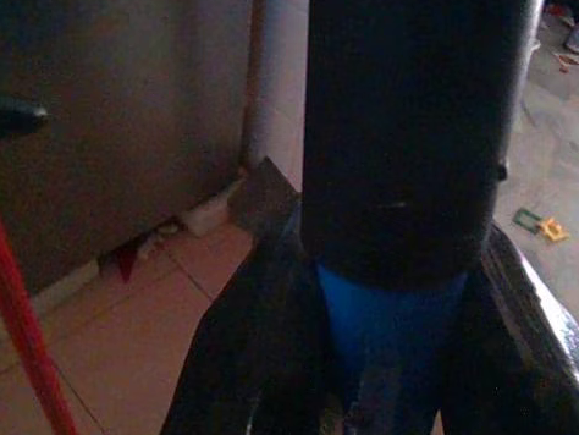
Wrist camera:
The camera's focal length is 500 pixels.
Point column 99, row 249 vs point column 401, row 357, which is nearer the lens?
Point column 401, row 357

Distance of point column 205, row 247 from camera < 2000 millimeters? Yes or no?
Yes

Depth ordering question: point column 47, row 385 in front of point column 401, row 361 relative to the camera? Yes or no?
No

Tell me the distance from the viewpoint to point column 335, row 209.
61 millimeters

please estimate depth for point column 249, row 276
74 millimeters

